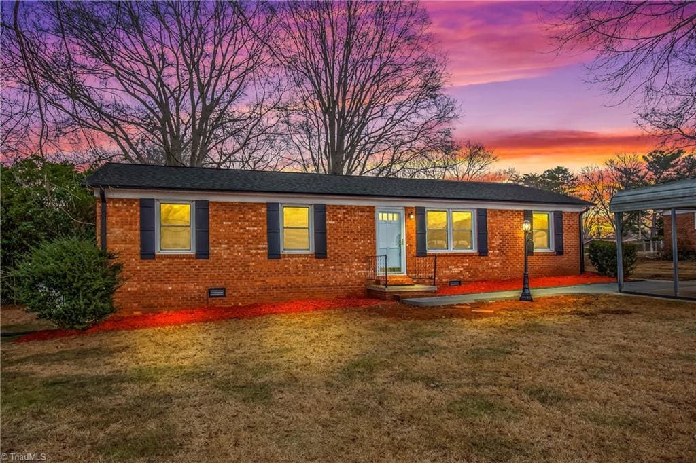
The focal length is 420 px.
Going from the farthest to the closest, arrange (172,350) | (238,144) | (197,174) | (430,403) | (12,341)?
(238,144) > (197,174) > (12,341) > (172,350) > (430,403)

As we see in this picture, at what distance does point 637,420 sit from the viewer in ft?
13.3

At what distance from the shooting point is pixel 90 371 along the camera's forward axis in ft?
20.6

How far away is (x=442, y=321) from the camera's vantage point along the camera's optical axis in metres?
9.32

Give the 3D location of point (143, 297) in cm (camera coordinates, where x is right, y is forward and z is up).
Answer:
(-542, 1123, -175)

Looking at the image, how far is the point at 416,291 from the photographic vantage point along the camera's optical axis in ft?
41.9

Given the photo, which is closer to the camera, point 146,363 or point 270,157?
point 146,363

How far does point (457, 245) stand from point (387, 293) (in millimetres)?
4138

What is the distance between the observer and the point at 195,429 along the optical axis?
4.12 metres

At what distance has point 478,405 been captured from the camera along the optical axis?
179 inches

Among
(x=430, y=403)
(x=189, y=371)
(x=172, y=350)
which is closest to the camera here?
(x=430, y=403)

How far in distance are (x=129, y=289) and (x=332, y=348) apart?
6740 mm

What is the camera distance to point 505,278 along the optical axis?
15.6 metres

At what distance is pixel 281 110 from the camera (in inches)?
953

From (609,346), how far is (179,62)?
70.6 feet

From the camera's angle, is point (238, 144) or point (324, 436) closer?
point (324, 436)

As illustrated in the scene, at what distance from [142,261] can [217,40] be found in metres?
14.6

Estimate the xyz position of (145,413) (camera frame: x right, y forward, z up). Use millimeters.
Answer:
(-2183, 4562, -1956)

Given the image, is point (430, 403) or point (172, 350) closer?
point (430, 403)

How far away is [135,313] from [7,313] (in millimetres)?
4937

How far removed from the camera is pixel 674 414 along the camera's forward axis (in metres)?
4.18

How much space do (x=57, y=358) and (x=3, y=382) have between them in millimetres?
1306

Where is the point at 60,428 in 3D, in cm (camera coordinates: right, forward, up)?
(-286, 422, -196)
